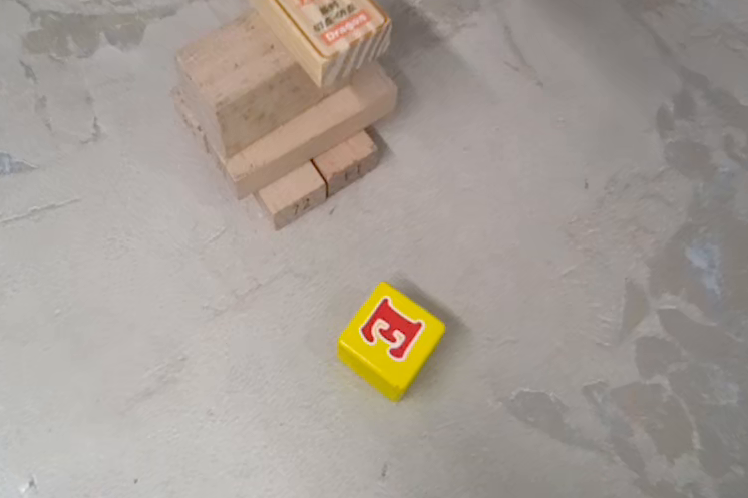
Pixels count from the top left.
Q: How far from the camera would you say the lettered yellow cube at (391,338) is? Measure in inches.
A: about 9.5 in
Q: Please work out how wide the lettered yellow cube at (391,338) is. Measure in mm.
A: about 28 mm
